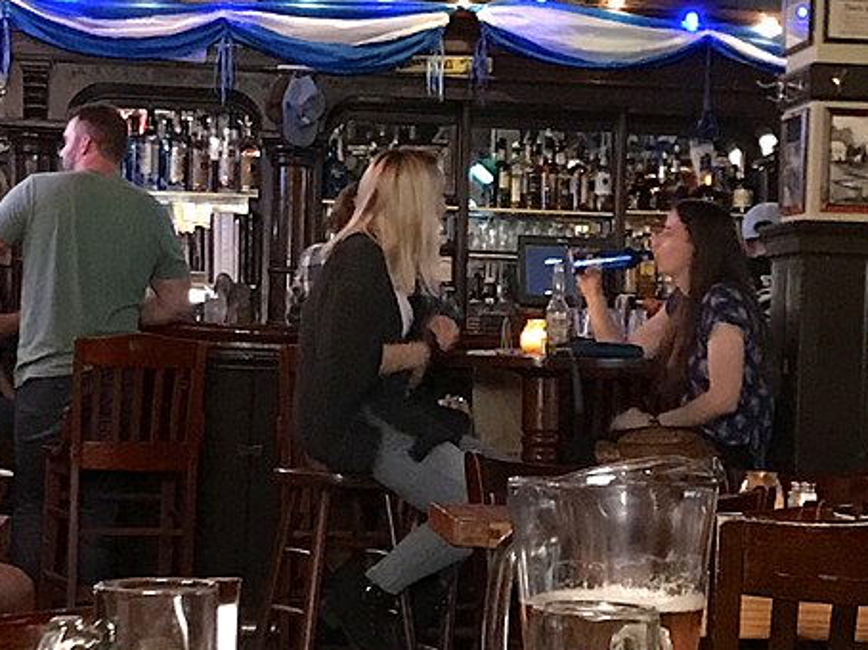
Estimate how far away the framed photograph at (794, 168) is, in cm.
641.0
